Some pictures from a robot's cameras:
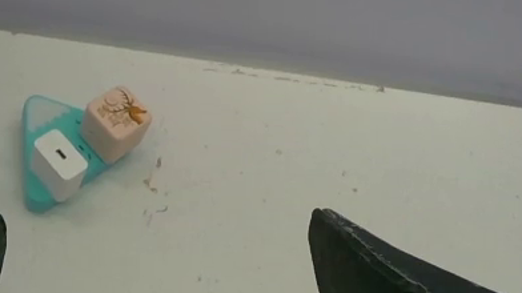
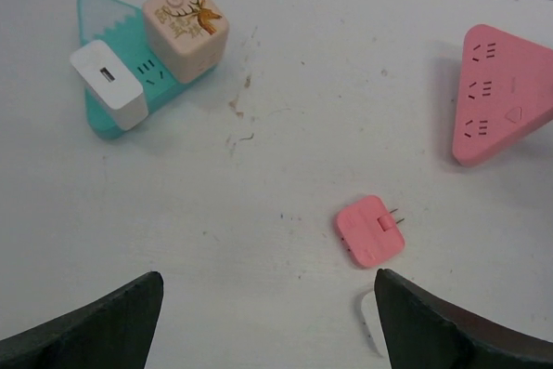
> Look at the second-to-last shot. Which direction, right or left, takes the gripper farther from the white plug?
right
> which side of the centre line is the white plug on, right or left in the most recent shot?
left
